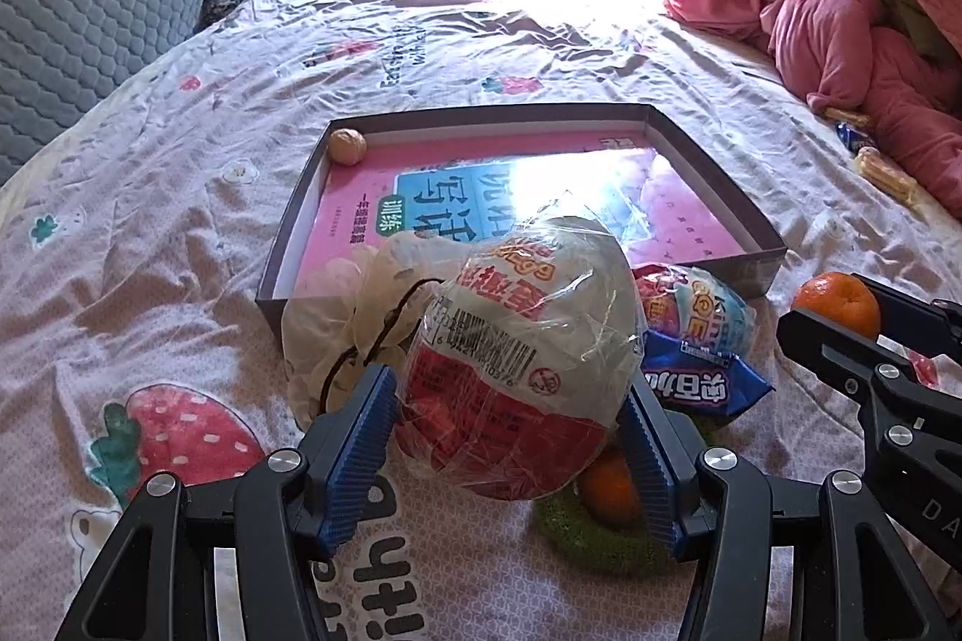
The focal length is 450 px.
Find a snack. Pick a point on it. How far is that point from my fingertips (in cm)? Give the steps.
Where the fingertips would meet: pixel (506, 372), depth ≈ 13.1 cm
Snack: pixel (523, 352), depth ≈ 8.7 cm
Forward = object depth - fingertip depth = 8.7 - 13.1 = -4.4 cm
Right of the fingertips ≈ 0.3 cm
Down from the fingertips ≈ -1.6 cm
Straight-line distance = √(forward² + right² + down²) = √((-4.4)² + 0.3² + (-1.6)²) = 4.7 cm
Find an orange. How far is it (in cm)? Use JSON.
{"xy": [839, 296], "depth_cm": 12.7}
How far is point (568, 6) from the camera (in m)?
0.82
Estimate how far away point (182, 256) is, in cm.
26.2
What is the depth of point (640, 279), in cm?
20.4
